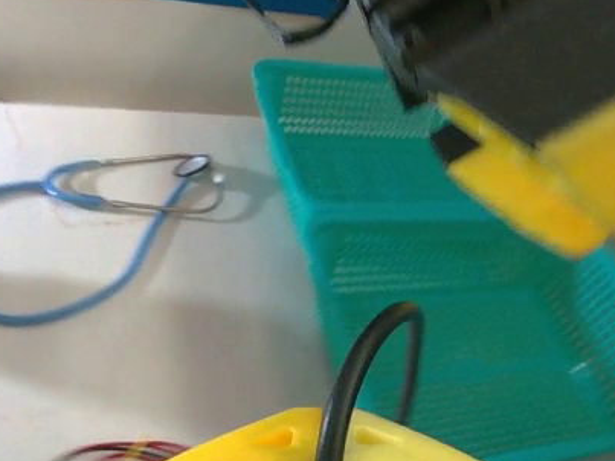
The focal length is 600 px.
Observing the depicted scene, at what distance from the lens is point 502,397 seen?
0.60 metres

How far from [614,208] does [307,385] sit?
1.460ft

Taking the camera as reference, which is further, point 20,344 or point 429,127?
point 429,127

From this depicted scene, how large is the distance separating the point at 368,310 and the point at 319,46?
15.77 inches

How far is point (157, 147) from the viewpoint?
734 millimetres

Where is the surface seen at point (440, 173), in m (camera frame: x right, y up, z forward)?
(0.186, 0.080, 0.837)

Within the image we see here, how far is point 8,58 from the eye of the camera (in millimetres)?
741

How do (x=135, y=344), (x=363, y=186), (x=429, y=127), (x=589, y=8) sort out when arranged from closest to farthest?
1. (x=589, y=8)
2. (x=135, y=344)
3. (x=363, y=186)
4. (x=429, y=127)

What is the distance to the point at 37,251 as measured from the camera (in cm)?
58.7

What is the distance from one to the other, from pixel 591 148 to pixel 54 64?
0.76 m

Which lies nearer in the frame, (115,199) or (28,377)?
(28,377)

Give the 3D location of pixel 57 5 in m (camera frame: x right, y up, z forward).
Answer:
(-0.295, 0.266, 0.707)

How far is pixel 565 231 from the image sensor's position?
8.91 inches

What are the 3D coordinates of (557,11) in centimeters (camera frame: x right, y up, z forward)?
(6.1, 5.3, 14.3)

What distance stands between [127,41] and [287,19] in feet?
0.69

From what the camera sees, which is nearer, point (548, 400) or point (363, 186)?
point (548, 400)

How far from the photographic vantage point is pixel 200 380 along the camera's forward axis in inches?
21.14

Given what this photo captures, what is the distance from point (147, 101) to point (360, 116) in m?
0.30

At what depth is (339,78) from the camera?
0.77 m

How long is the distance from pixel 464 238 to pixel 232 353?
0.27 metres

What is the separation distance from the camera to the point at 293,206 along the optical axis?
0.63 metres

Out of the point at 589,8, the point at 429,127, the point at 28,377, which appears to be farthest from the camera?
the point at 429,127

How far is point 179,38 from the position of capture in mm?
775
